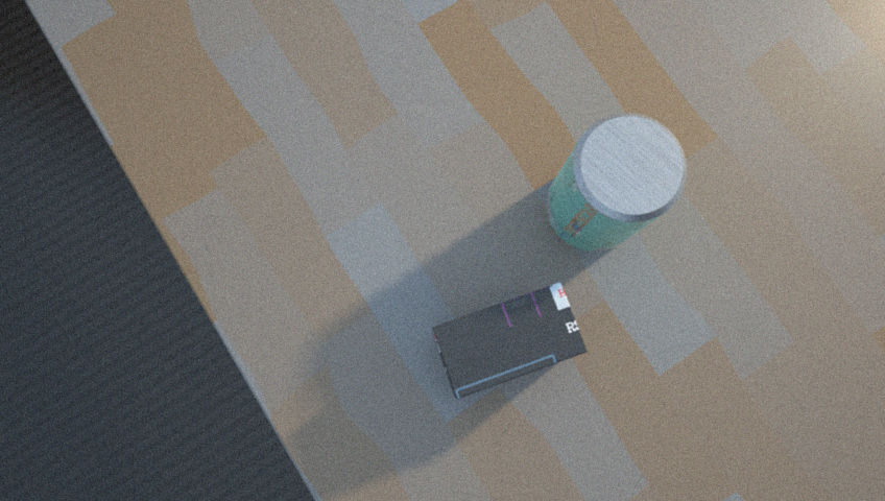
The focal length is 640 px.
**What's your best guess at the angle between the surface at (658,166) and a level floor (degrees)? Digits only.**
0

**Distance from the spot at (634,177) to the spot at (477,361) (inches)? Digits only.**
6.2

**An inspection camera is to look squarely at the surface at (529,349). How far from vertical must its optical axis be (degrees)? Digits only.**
0

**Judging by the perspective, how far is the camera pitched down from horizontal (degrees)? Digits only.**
79

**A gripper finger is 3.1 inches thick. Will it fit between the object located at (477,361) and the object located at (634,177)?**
no

